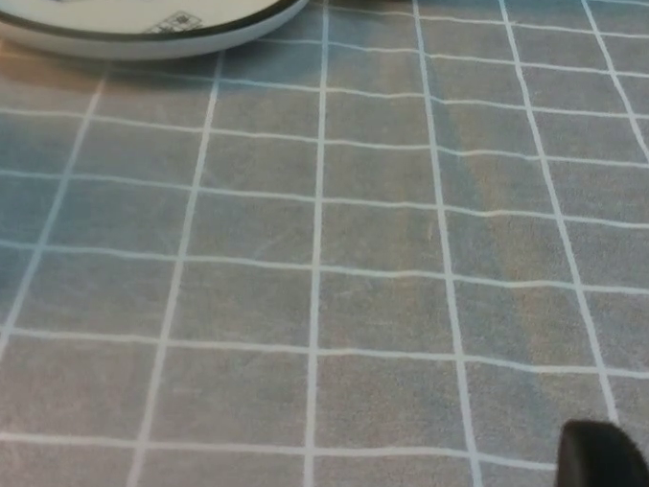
Pixel [357, 359] is at a depth of 28.6 centimetres.
Of the two, pixel [405, 147] and pixel [141, 312], the one nearest the camera is pixel [141, 312].
From where the picture was taken, pixel [480, 402] is about 27.7 centimetres away.
Pixel [24, 8] lies at a distance from pixel [141, 312] of about 19.8 centimetres.
When pixel [158, 161] and pixel [24, 8] are compared by distance to the camera, the closer is pixel [158, 161].
The distance between the lens and pixel [504, 70] is 42.8 centimetres.
